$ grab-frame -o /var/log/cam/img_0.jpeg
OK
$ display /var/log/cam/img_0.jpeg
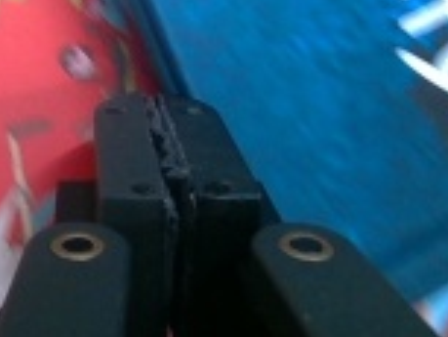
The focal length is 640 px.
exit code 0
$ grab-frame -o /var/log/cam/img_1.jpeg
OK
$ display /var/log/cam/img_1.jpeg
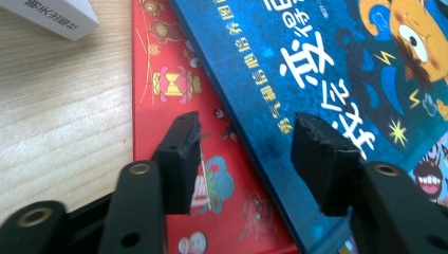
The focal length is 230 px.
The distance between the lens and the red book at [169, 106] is 4.5 inches.
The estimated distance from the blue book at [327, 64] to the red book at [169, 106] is 3.6 inches.
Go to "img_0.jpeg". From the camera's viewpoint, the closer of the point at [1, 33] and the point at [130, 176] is the point at [130, 176].
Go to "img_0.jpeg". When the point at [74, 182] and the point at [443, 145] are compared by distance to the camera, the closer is the point at [74, 182].
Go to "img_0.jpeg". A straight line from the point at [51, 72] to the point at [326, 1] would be 2.1 inches long.
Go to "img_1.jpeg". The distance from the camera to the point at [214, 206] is 4.5 inches.
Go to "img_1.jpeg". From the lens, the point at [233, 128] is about 4.9 inches away.
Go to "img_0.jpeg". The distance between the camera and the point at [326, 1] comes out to 4.9 inches.
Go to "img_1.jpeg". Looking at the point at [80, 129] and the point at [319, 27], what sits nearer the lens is the point at [80, 129].
